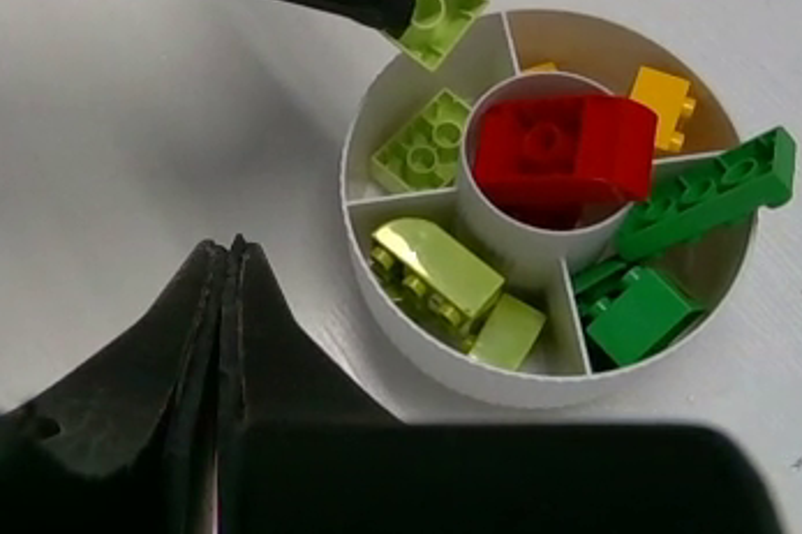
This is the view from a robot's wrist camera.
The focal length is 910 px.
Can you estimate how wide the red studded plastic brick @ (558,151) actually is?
1.5 in
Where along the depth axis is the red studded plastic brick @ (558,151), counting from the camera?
11.7 in
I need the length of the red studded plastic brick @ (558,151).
2.3 in
